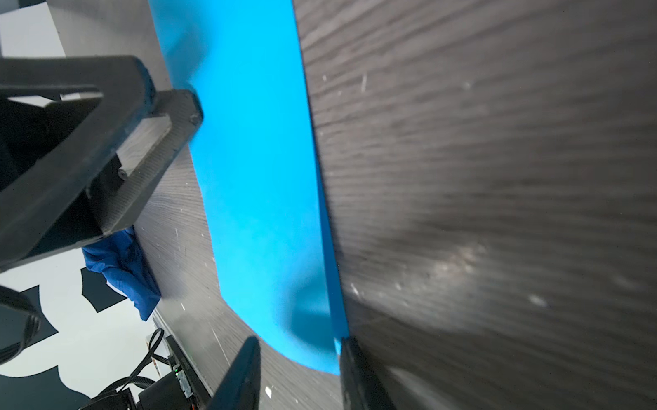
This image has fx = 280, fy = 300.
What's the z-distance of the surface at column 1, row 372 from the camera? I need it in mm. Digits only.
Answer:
463
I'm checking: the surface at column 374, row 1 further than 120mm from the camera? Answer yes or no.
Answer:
No
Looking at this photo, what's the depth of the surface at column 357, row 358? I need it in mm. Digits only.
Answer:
81
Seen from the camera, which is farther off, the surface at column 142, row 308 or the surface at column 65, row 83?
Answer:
surface at column 142, row 308
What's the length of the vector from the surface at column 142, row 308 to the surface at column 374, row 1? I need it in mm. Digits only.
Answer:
490
